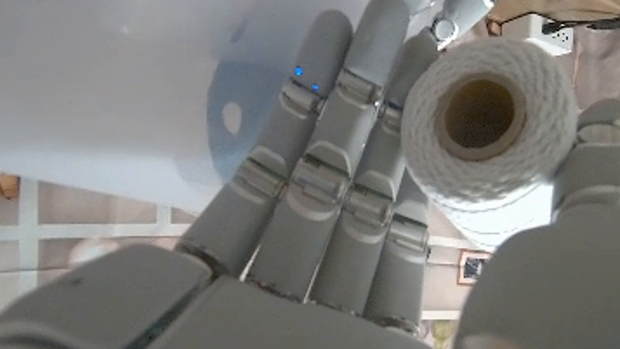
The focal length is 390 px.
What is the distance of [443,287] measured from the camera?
28.77 inches

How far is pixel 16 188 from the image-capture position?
51.6 cm

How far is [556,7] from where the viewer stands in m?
0.70

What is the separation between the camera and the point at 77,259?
21.08 inches

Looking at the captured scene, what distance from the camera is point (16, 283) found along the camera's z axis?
0.52 meters

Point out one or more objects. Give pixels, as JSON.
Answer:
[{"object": "string spool", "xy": [485, 117]}]

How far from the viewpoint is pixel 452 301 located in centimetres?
73.8

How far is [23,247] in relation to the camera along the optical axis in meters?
0.52

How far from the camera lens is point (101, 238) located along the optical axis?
544 millimetres
